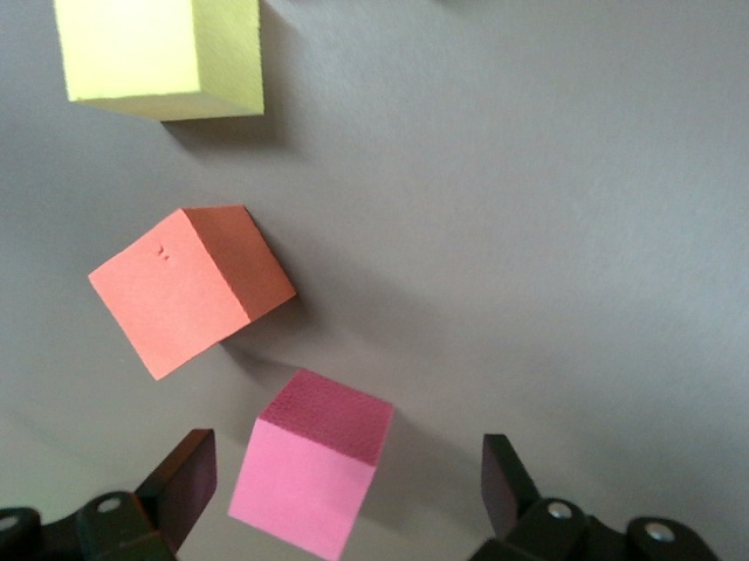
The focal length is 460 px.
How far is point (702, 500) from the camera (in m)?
0.238
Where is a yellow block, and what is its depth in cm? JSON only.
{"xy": [152, 59], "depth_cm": 18.3}
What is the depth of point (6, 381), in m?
0.311
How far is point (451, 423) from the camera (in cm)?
25.6
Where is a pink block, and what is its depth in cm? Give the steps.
Position in the image: (318, 438)
Opposite edges: (279, 536), (340, 384)
Size in pixels = √((340 - 279)² + (536 - 384)²) = 164 px
Physical size ≈ 8.1 cm
Depth = focal length × physical size / size in pixels = 460 × 8.1 / 164 = 22.7 cm
